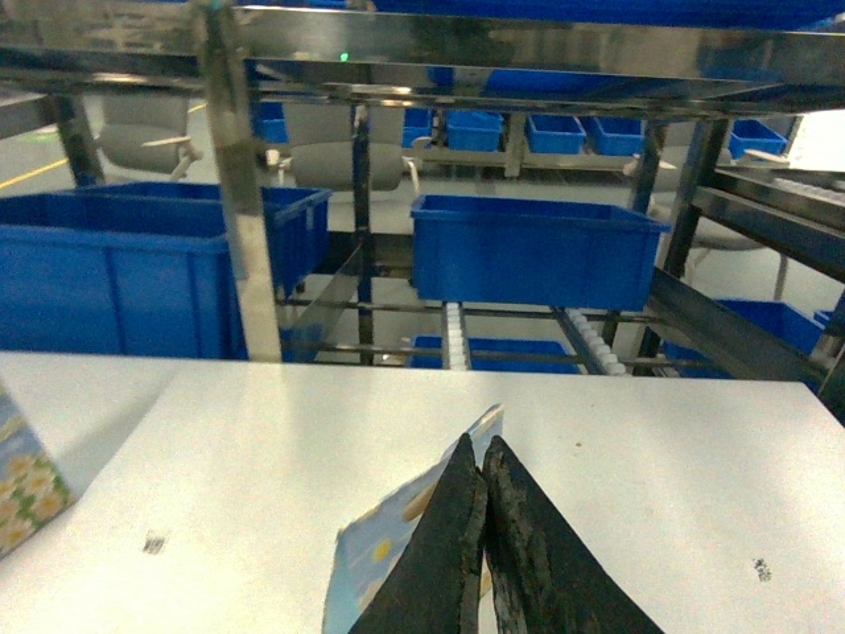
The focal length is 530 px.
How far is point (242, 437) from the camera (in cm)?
50.8
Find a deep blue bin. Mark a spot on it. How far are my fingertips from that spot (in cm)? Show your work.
Where the fingertips would meet: pixel (480, 450), depth ≈ 10.1 cm
Deep blue bin: pixel (477, 264), depth ≈ 96.6 cm
Ahead = object depth - fingertip depth = 96.6 - 10.1 = 86.5 cm
Right of the fingertips ≈ 7.0 cm
Down from the fingertips ≈ -14.1 cm
Total distance = √(ahead² + right² + down²) = √(86.5² + 7.0² + (-14.1)²) = 87.9 cm
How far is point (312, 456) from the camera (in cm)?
49.3
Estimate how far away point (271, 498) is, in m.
0.448
